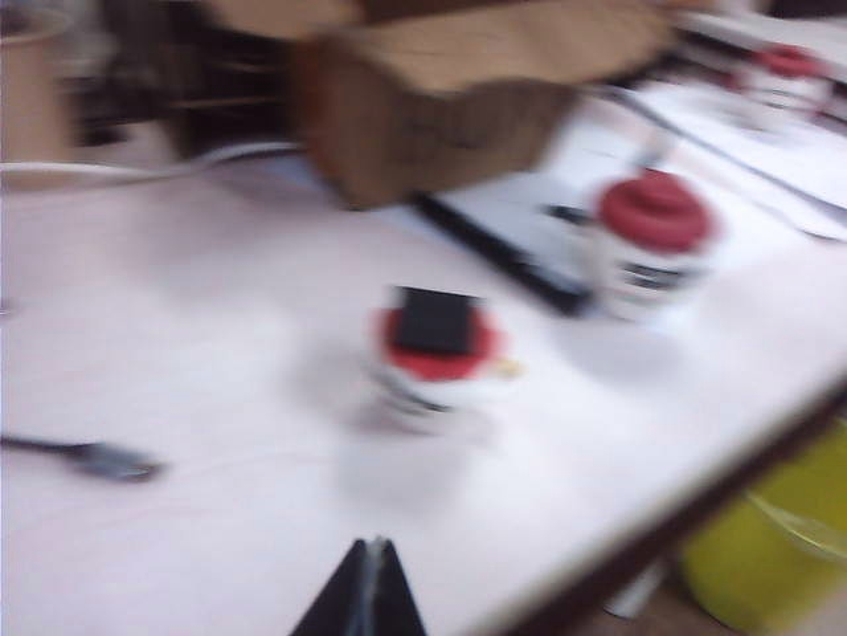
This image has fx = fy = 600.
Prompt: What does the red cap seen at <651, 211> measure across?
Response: About 4.7 cm

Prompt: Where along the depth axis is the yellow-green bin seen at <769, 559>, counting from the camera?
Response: About 85.0 cm

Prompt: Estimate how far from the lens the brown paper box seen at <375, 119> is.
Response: About 35.3 cm

